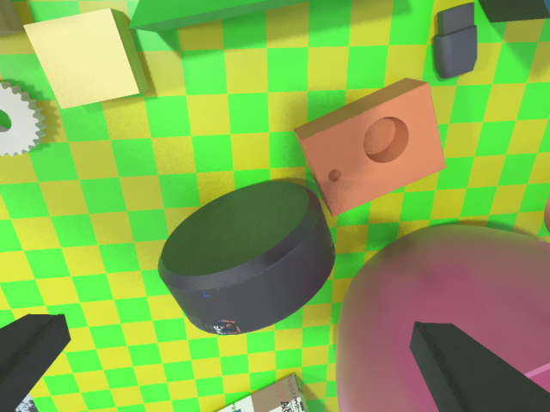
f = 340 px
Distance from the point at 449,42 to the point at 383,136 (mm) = 55
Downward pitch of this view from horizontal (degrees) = 64
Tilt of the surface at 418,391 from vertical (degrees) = 1
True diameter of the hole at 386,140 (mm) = 25
